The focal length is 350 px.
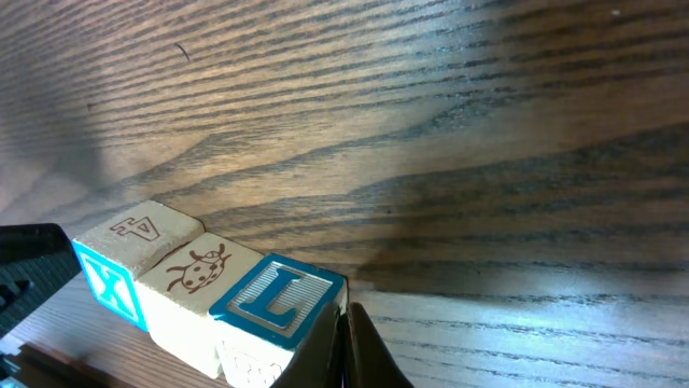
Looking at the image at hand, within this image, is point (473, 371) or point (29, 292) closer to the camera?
point (473, 371)

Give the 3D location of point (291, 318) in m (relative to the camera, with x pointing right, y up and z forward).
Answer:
(-0.014, -0.034, 0.094)

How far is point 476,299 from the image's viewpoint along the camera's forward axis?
8.9cm

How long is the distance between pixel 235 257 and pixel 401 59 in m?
0.08

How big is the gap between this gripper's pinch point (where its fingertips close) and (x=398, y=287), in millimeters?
19

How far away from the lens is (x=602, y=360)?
8.0 centimetres

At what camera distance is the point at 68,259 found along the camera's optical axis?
5.25 inches

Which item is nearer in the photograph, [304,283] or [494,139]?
[494,139]

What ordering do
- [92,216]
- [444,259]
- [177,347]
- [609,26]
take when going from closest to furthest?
[609,26] < [444,259] < [177,347] < [92,216]

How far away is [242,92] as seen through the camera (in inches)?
3.74

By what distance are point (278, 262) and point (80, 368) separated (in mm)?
328

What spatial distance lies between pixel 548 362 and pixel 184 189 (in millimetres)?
123

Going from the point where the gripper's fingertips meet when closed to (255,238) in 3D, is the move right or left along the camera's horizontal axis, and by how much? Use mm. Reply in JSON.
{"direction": "left", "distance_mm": 29}

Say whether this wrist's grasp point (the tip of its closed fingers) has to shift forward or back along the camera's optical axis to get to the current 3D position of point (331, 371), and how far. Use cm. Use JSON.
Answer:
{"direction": "back", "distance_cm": 3.3}

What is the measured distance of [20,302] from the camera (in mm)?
126

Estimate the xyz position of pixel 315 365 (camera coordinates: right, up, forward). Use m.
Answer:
(-0.004, -0.030, 0.061)

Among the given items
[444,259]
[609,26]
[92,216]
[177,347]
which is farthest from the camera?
[92,216]

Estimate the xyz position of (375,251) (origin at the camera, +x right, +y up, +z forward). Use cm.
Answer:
(0.9, -1.6, 9.7)

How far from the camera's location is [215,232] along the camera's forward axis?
12.8 centimetres

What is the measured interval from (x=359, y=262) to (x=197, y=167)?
0.06 m

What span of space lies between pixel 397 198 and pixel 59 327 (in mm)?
337

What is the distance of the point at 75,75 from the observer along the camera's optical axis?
0.417 ft

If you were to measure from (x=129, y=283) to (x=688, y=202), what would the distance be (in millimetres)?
138

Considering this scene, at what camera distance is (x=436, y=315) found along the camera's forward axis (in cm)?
9.7

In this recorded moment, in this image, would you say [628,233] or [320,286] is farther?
[320,286]

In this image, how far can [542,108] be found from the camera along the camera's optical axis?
0.06 m

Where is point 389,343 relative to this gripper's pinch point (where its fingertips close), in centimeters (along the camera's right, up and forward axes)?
(1.5, -1.3, 1.6)
